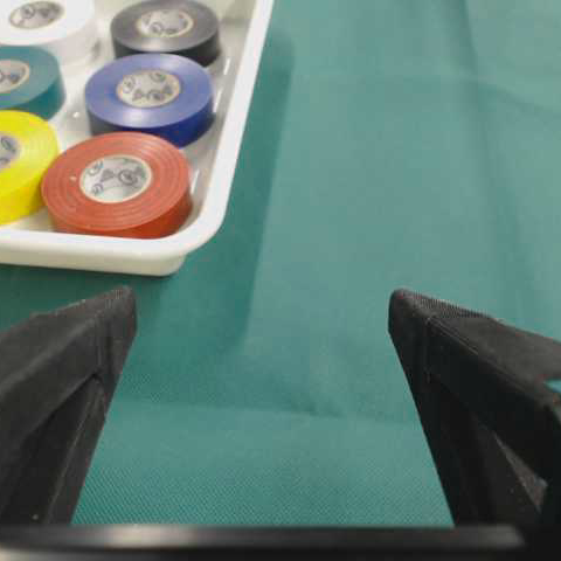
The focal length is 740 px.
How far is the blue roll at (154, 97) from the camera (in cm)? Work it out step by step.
Real size ≈ 7.4 cm
Edge pixels: (87, 87), (212, 106)
Apparent size = √((212 − 87)² + (106 − 87)²) = 126 px
Distance from the camera = focal length × real size / apparent size = 740 × 7.4 / 126 = 43.5 cm
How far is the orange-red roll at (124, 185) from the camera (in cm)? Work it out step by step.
Real size ≈ 7.5 cm
Edge pixels: (41, 185), (188, 185)
Apparent size = 188 − 41 = 147 px
Distance from the camera = focal length × real size / apparent size = 740 × 7.5 / 147 = 37.8 cm
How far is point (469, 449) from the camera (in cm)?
13.1
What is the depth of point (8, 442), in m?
0.102
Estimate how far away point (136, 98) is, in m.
0.428
